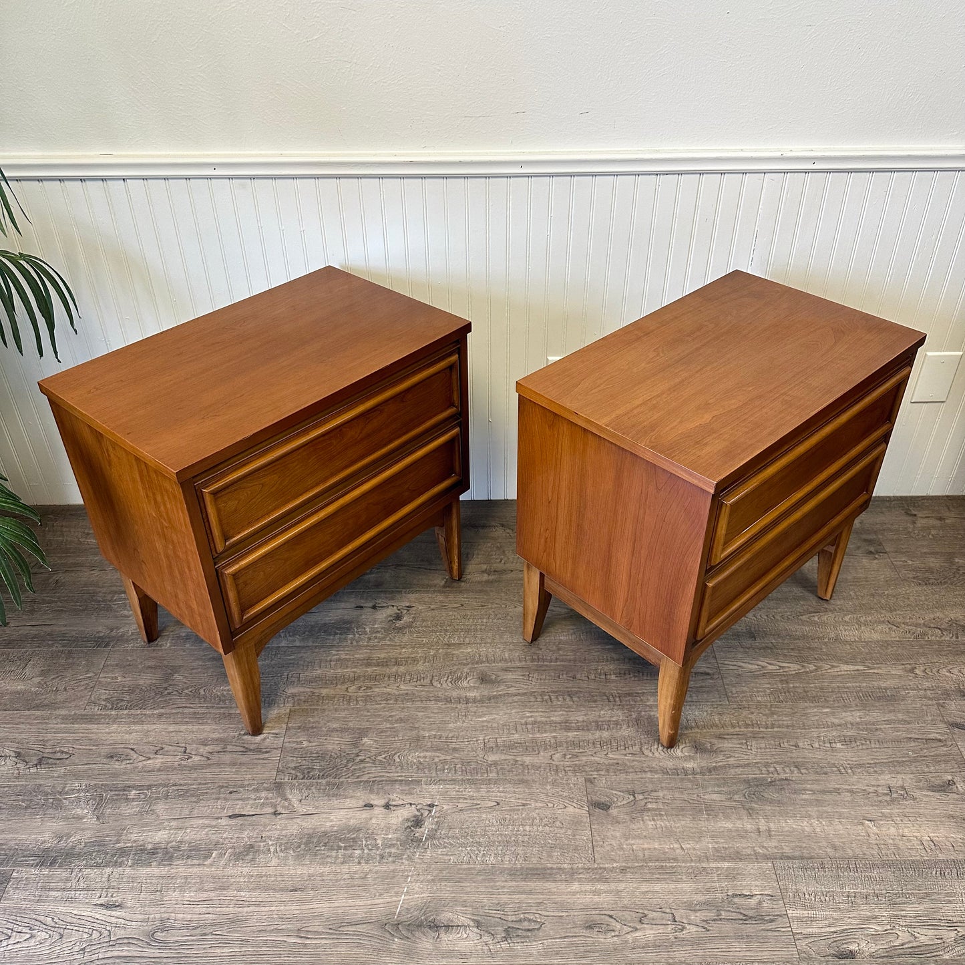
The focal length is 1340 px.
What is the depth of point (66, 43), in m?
2.248
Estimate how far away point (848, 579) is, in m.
2.576
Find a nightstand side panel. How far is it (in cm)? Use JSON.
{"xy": [611, 527], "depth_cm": 206.2}
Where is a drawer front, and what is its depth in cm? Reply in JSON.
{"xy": [326, 453], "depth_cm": 210.3}
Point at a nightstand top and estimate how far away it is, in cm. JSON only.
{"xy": [249, 366], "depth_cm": 212.1}
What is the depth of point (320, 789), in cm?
216.8
